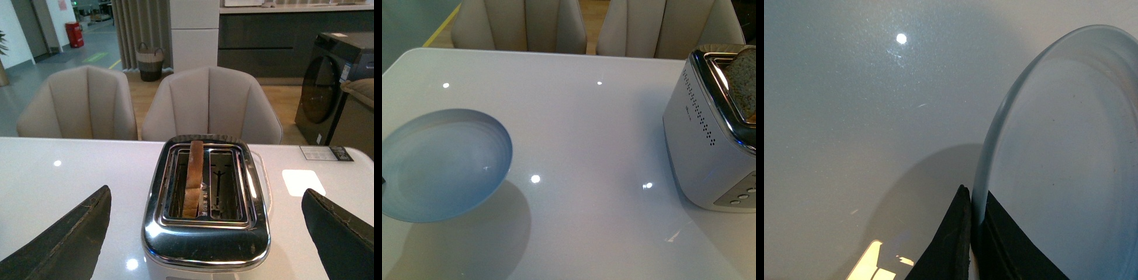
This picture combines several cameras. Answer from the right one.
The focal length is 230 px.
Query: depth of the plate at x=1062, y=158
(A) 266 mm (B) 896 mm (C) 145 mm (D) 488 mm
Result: (C) 145 mm
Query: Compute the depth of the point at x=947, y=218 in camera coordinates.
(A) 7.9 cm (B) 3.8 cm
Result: (A) 7.9 cm
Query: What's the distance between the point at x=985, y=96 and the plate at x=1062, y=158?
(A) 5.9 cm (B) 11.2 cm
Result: (B) 11.2 cm
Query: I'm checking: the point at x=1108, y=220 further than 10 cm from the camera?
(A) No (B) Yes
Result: (B) Yes
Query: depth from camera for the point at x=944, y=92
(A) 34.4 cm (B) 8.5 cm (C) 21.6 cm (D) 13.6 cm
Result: (C) 21.6 cm
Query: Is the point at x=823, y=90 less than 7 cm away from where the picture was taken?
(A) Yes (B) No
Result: (B) No
